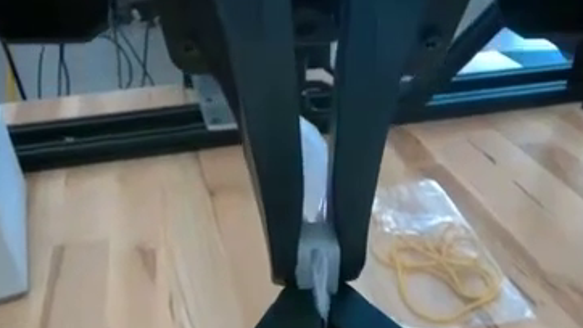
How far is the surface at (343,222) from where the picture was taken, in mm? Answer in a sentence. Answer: The range from the camera to the surface at (343,222) is 98 millimeters.
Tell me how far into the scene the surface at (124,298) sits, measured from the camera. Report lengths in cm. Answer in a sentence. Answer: The surface at (124,298) sits 35.0 centimeters from the camera.
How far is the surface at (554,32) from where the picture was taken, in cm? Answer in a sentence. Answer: In this image, the depth of the surface at (554,32) is roughly 15.9 centimeters.
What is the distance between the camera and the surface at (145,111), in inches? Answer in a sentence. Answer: Measured from the camera, the surface at (145,111) is 22.1 inches away.
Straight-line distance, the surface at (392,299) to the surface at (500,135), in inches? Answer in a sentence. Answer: The surface at (392,299) and the surface at (500,135) are 11.0 inches apart.
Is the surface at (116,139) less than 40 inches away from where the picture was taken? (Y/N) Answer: Y
